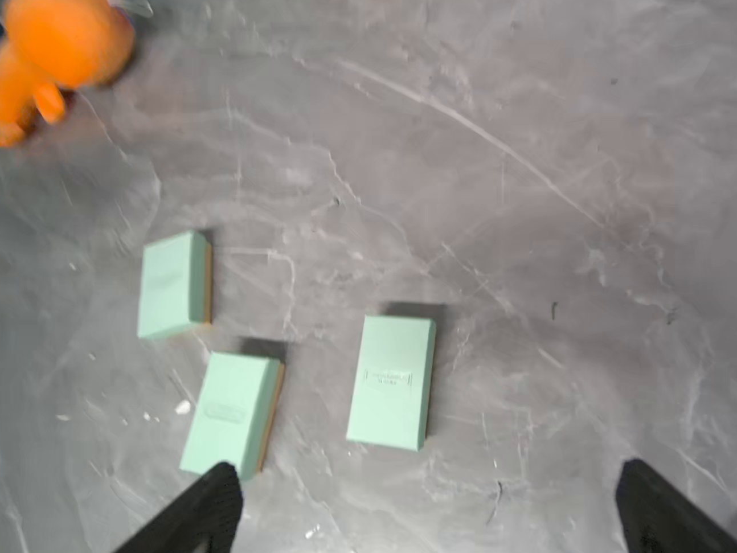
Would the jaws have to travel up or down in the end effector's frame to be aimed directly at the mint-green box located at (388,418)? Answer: It's down in the gripper's frame.
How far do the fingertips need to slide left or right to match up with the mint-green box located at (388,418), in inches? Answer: 0.8 inches to the left or so.
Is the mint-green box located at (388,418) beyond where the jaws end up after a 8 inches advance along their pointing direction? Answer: No.
